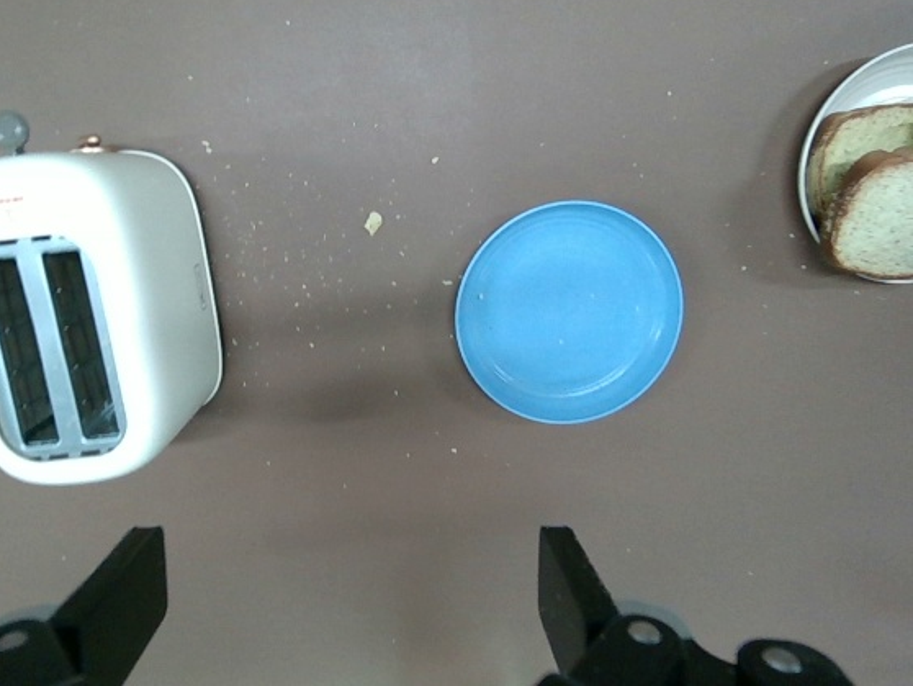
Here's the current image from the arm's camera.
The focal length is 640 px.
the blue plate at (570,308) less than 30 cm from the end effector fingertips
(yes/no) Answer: No
